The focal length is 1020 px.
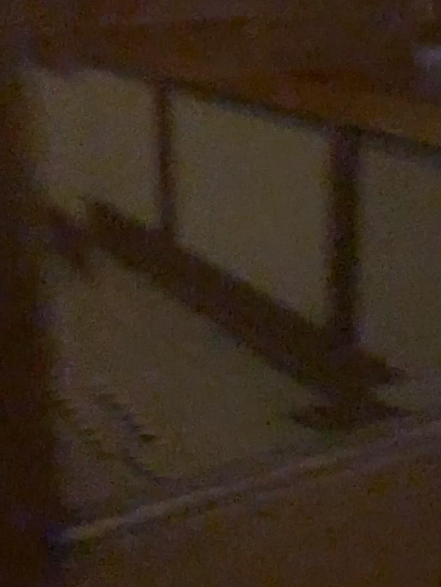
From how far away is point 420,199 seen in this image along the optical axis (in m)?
2.50

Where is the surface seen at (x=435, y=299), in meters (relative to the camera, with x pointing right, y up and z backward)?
(0.54, -0.02, -2.53)

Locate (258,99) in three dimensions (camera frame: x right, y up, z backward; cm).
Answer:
(11, 58, -302)

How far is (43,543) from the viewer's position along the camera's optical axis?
1.83 feet

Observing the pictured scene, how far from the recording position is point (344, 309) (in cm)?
291

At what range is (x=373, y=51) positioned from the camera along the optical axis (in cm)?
251

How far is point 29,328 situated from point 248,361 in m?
2.96

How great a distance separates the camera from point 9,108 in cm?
46

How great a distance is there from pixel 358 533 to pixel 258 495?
0.10m

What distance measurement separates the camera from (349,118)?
268 centimetres

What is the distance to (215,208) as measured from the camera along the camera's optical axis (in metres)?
3.44

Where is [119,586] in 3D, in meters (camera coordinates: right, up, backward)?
(-0.06, -0.18, -0.62)

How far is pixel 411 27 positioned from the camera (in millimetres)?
2343

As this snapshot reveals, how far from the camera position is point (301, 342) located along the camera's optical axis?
312 cm
